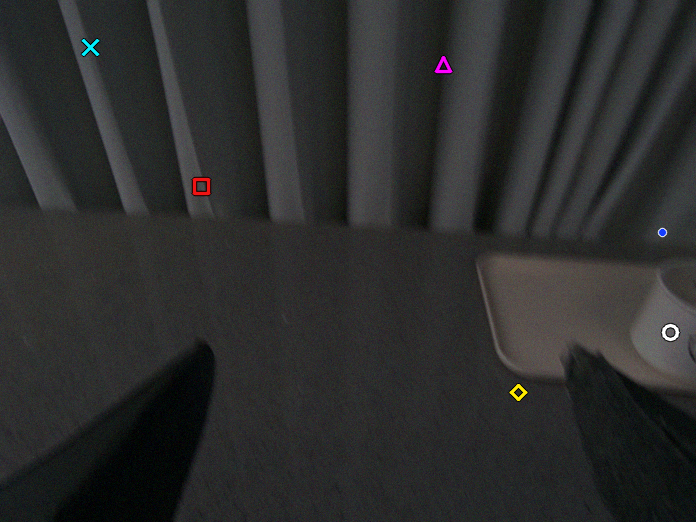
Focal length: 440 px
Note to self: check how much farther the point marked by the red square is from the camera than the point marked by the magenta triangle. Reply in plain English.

Roughly 10.0 cm farther from the camera.

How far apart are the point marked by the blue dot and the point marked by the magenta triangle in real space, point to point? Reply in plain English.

About 42.3 cm, straight-line.

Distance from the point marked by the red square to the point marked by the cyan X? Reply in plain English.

roughly 22.7 cm

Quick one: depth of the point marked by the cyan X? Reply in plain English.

I'd say 56.7 cm.

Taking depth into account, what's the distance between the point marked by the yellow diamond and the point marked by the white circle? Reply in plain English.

~14.7 cm

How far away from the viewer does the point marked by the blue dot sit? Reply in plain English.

I'd estimate 65.7 cm.

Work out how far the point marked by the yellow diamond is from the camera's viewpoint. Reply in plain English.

The point marked by the yellow diamond sits about 39.9 cm away.

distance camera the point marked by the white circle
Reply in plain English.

Maybe 39.0 cm.

